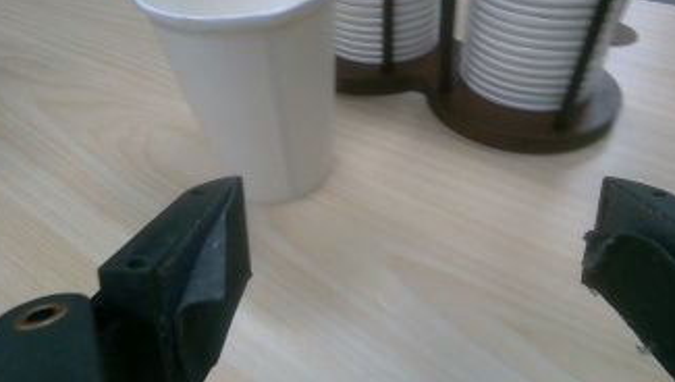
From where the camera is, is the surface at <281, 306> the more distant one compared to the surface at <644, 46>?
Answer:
No.
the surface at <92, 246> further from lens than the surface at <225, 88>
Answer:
Yes.
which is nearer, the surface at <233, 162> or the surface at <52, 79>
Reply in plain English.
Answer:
Looks like the surface at <233, 162>.
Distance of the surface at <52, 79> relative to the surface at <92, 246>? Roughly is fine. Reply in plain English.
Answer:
~17 centimetres
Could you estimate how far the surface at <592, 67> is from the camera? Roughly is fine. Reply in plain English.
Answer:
It's 21 centimetres away.
